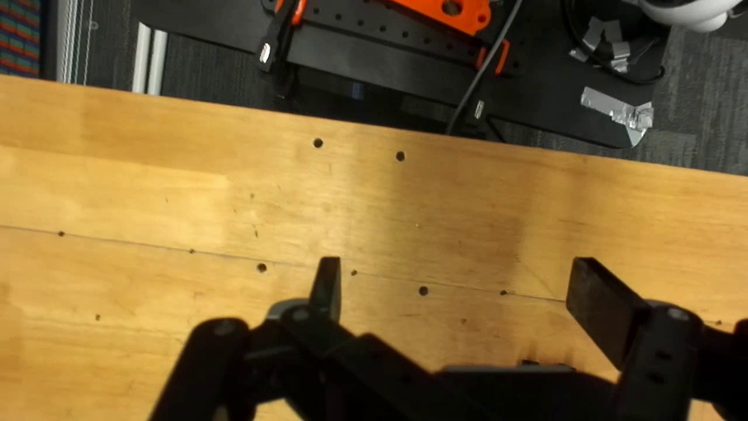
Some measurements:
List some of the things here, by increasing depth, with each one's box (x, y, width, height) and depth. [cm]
black clamp: [460, 42, 50, 95], 44.5 cm
black clamp: [256, 0, 43, 73], 45.0 cm
silver tape piece: [569, 16, 35, 45], 46.9 cm
silver tape piece: [604, 20, 19, 23], 47.0 cm
silver tape piece: [611, 42, 20, 18], 47.0 cm
silver tape piece: [610, 57, 19, 17], 47.4 cm
black perforated plate: [303, 0, 227, 75], 47.6 cm
silver tape piece: [581, 87, 73, 60], 48.2 cm
white metal pole: [147, 30, 21, 66], 126.3 cm
white metal pole: [132, 23, 19, 70], 126.7 cm

